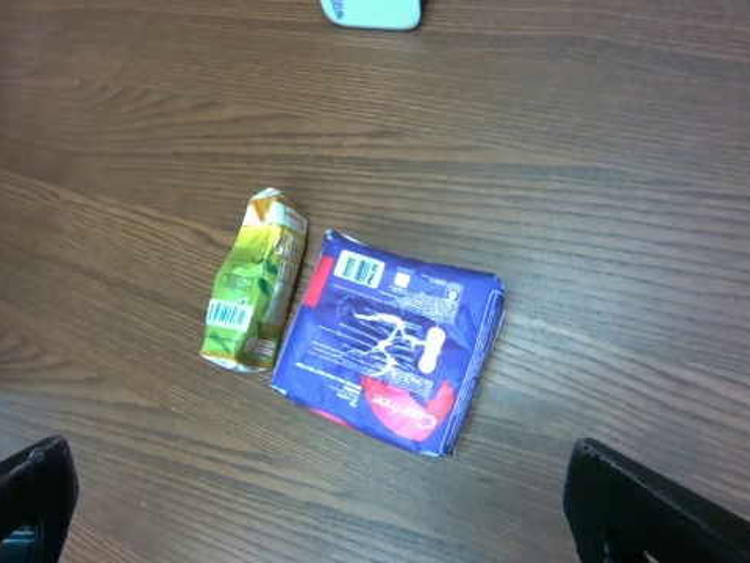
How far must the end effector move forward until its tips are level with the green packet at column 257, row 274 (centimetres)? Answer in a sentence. To be level with the green packet at column 257, row 274, the gripper must still advance 27.4 centimetres.
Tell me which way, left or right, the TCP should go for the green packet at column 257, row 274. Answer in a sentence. Horizontally, the green packet at column 257, row 274 is offset from the gripper to the left.
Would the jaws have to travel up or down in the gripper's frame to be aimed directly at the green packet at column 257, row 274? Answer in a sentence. In the tool frame, the vertical direction toward the green packet at column 257, row 274 is down.
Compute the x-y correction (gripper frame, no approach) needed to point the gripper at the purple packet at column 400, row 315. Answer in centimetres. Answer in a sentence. The in-plane displacement from the gripper axis to the purple packet at column 400, row 315 amounts to 5.3 centimetres to the right and 8.6 centimetres down.
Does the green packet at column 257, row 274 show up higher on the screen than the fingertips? Yes.
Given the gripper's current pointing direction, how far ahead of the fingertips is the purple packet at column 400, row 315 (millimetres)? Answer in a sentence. In the gripper's forward direction, the gap from the tips to the purple packet at column 400, row 315 measures 218 millimetres.
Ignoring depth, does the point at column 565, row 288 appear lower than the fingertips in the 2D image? No.
